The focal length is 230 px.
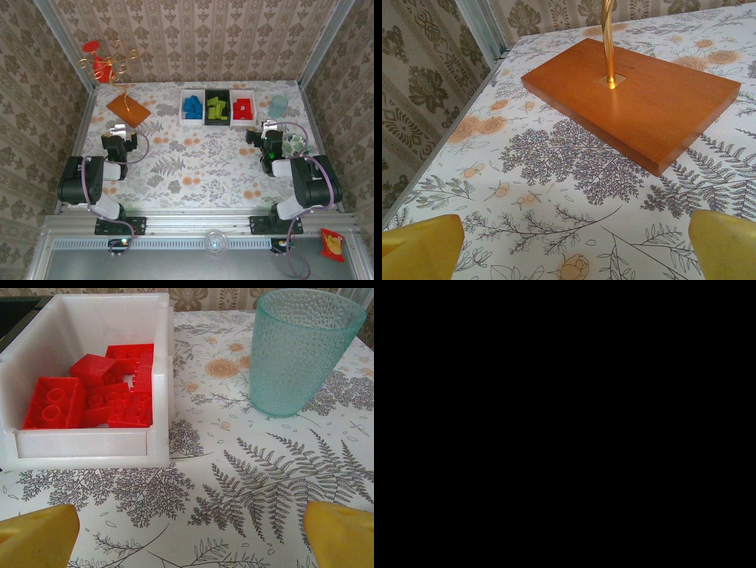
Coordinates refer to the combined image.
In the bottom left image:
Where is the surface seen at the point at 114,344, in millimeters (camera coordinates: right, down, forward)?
(-89, -99, 270)

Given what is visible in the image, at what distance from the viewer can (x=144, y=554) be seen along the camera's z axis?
150 mm

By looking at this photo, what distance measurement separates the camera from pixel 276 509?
0.17 metres

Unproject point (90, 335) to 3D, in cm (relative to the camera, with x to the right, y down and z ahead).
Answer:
(-11.3, -10.6, 25.9)

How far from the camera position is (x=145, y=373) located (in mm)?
222

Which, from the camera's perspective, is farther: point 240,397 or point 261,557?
point 240,397

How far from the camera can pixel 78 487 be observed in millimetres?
181

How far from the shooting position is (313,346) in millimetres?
157

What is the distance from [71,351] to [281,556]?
0.877ft

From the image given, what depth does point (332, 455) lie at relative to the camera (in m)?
0.20

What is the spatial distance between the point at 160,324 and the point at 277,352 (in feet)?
0.33

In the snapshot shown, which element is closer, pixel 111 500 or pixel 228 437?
pixel 111 500

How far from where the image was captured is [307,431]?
8.55 inches

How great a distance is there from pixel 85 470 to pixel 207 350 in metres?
0.22

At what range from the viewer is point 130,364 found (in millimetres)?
256

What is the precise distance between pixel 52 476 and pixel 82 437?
0.192ft

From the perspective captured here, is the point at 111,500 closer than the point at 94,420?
Yes
